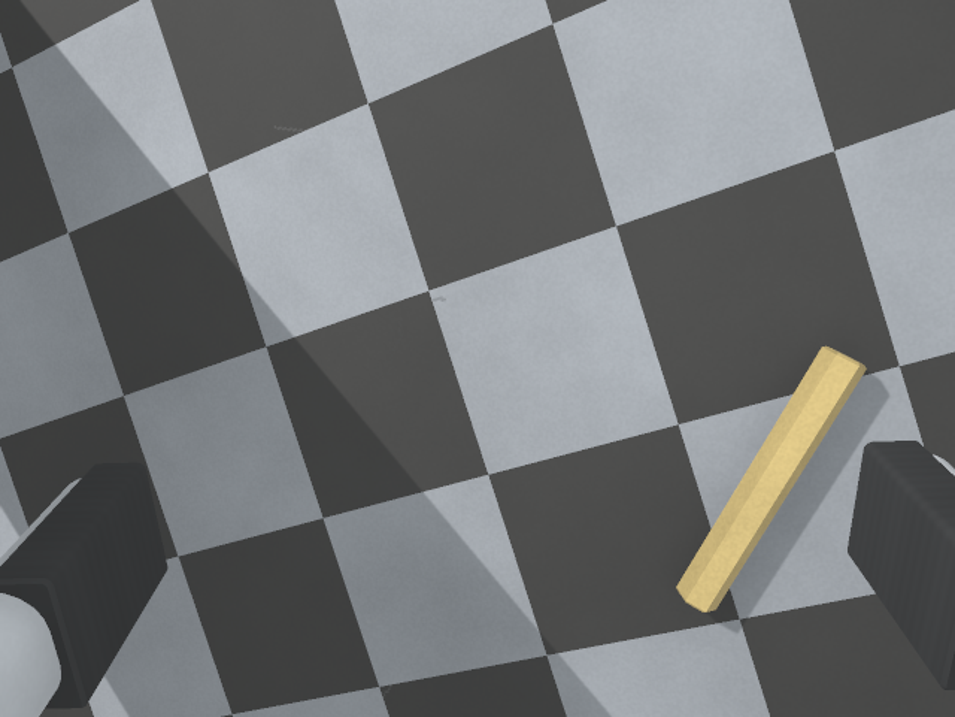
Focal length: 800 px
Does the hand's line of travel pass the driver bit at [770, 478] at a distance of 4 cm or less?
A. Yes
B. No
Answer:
B. No
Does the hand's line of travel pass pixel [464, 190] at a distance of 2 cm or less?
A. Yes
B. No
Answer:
B. No
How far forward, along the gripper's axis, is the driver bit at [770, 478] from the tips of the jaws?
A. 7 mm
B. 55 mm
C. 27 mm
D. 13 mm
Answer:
C. 27 mm
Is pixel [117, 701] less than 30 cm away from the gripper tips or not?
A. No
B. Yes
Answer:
B. Yes
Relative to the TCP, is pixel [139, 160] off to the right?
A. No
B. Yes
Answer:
A. No
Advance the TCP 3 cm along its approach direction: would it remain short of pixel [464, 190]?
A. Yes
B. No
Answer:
A. Yes
